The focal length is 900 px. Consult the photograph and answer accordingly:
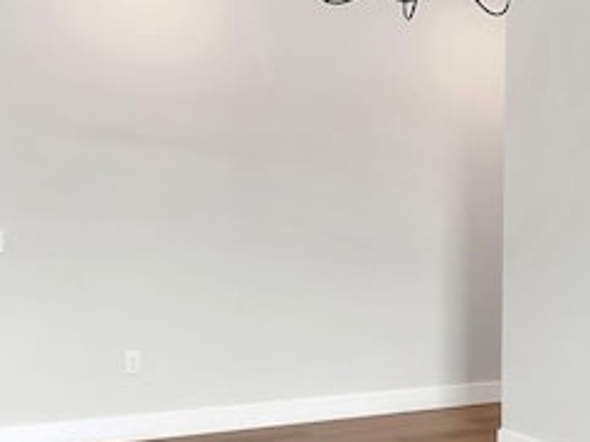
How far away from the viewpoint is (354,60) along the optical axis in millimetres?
5917

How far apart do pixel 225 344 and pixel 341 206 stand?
1.16 m

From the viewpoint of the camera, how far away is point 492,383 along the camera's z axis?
636 centimetres

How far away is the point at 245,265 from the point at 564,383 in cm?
213

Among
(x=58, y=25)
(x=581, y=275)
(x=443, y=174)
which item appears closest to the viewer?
(x=581, y=275)

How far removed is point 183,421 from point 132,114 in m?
1.83

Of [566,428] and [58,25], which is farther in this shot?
[58,25]

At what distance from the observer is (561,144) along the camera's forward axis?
4446 mm

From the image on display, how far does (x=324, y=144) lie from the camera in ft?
19.2

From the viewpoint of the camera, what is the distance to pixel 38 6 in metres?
5.14

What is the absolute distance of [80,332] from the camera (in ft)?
17.2

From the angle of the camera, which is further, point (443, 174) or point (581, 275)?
point (443, 174)

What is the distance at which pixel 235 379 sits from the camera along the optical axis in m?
5.60

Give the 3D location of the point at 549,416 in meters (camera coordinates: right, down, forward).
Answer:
(1.31, 1.01, 4.50)

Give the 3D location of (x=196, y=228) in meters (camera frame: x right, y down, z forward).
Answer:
(-0.57, 0.04, 5.51)

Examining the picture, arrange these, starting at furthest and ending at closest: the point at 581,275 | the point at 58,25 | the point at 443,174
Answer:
the point at 443,174
the point at 58,25
the point at 581,275

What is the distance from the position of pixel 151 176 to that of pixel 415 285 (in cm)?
193

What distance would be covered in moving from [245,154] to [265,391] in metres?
1.48

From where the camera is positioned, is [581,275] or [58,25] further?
[58,25]

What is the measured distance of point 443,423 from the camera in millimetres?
5691

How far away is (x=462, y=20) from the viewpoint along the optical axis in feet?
20.5

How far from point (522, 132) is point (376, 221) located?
1.48 m

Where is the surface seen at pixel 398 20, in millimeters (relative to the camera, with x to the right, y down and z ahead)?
(714, -1352, 6039)
